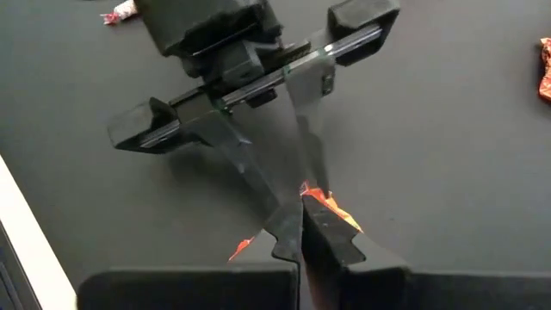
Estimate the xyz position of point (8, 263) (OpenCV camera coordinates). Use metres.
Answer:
(-0.183, 0.073, 0.189)

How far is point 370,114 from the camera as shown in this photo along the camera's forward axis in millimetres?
240

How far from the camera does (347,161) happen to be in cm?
22.2

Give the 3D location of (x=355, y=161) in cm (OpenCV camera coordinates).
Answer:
(6.2, 0.4, 22.2)

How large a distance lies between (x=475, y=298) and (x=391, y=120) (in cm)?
22.0

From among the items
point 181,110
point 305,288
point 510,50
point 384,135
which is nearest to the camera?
point 181,110

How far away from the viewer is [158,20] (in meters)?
0.11

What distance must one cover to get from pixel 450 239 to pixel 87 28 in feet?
1.25

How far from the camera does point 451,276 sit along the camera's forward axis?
3.4 cm

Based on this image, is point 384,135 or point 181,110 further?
point 384,135

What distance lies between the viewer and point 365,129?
0.767ft

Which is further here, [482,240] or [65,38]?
[65,38]

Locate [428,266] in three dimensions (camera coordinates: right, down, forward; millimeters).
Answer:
(103, 75, 189)

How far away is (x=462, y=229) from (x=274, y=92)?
16.7 cm

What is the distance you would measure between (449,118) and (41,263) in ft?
1.09

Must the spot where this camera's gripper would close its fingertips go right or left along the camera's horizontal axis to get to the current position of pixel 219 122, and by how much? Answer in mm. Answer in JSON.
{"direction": "left", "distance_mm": 42}

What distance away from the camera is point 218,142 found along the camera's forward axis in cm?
16.1

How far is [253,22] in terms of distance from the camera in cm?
14.0

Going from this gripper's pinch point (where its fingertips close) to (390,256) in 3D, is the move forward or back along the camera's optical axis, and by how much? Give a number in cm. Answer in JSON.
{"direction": "back", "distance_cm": 4.9}

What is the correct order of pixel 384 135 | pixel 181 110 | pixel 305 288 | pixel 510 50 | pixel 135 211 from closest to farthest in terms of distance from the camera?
pixel 181 110, pixel 305 288, pixel 135 211, pixel 384 135, pixel 510 50

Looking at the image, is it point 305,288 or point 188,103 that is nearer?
point 188,103

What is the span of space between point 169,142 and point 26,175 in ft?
0.42

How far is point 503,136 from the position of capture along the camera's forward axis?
231mm

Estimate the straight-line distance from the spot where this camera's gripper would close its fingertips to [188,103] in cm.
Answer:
9.3

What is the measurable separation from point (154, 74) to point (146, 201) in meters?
0.12

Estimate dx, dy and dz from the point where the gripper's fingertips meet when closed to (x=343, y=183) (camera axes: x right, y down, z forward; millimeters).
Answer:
(41, 3, 105)

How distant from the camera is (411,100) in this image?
24.6cm
